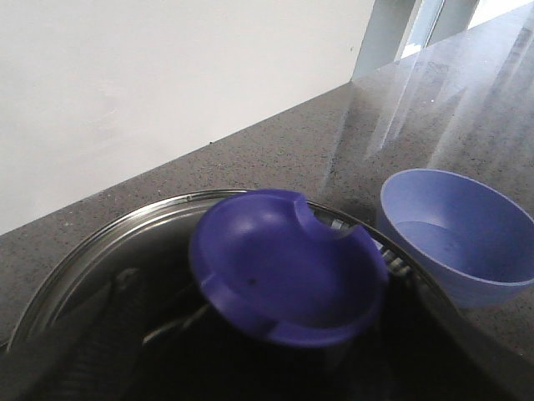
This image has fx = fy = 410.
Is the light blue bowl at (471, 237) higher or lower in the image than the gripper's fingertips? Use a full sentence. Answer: In the image, the light blue bowl at (471, 237) appears higher than the gripper's fingertips.
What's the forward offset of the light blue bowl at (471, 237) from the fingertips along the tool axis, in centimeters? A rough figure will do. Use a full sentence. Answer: In the pointing direction, the distance still to close between the jaws and the light blue bowl at (471, 237) is 27 centimeters.
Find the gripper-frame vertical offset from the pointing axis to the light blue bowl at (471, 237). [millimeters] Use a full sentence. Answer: The gripper's vertical error to the light blue bowl at (471, 237), expressed in its own frame, is 126 millimeters down.
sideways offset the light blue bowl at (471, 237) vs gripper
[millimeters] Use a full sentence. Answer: For the fingers to line up with the light blue bowl at (471, 237), the hand should shift 211 millimeters right.
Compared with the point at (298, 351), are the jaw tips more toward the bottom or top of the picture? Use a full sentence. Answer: The jaw tips are nearer the top of the picture than the point at (298, 351).
